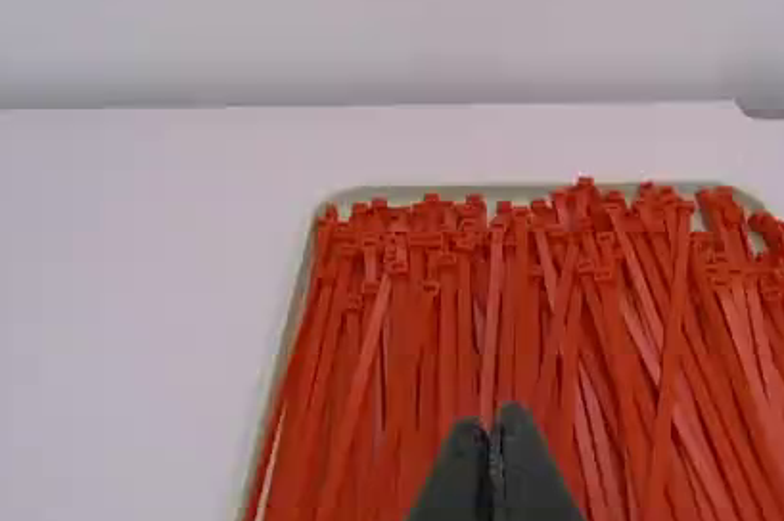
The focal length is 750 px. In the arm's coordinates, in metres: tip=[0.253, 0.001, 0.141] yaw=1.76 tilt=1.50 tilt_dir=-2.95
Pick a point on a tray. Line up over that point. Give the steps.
Tray: pixel (434, 190)
Spot straight below the gripper: below the image
Error right in the image ≈ -0.033 m
Error up in the image ≈ 0.322 m
Image right, in the arm's axes = (cos(yaw), sin(yaw)) = (cos(1.76), sin(1.76)) = (-0.188, 0.982)
Image up, in the arm's axes = (-sin(yaw), cos(yaw)) = (-0.982, -0.188)
Move = error right × image right + error up × image up = -0.033 × (-0.188, 0.982) + 0.322 × (-0.982, -0.188) = (-0.310, -0.093) m
Target = tip + move = (0.253, 0.001) + (-0.310, -0.093) = (-0.057, -0.092) m
Length of the move = √((-0.310)² + (-0.093)²) = 0.324 m
Lined up to begin with (within 0.02 m)? 0.324 ≥ 0.02, so no
